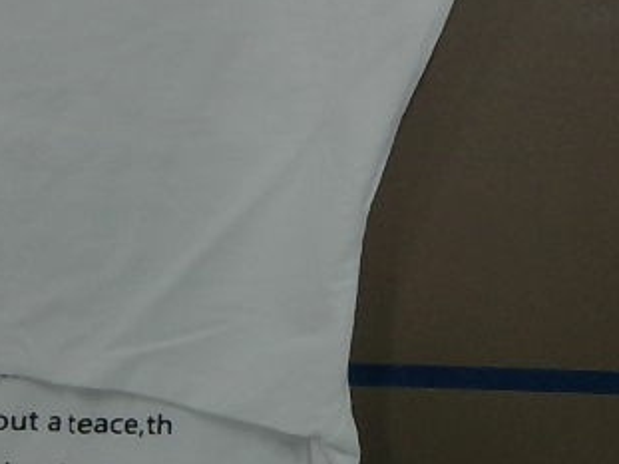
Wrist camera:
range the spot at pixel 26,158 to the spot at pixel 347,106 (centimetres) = 14.1
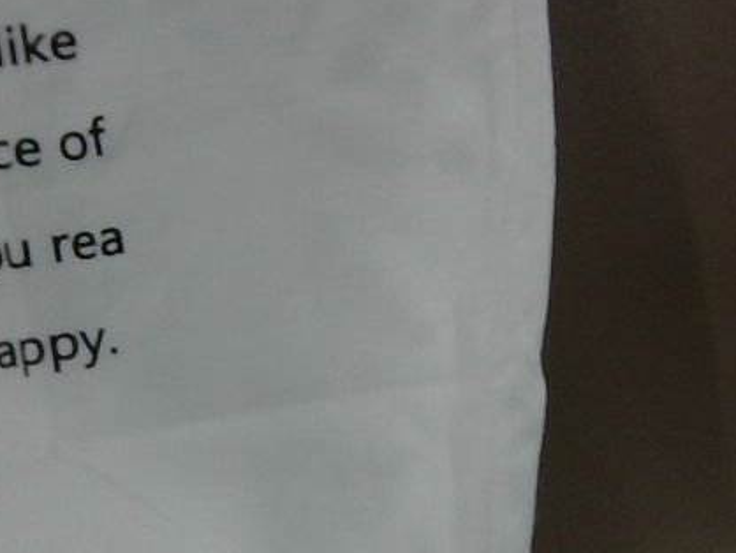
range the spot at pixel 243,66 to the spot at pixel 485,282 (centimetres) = 7.2
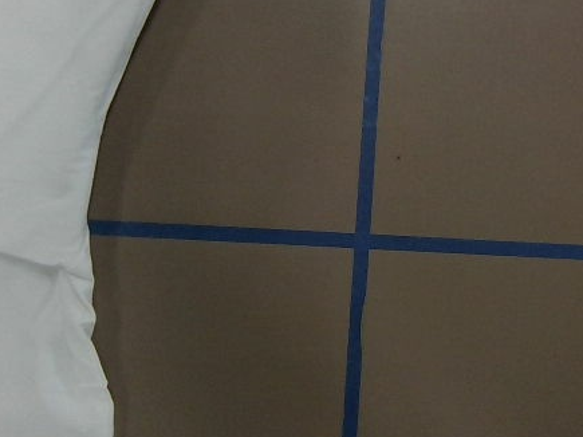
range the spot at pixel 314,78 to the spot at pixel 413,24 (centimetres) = 7.6
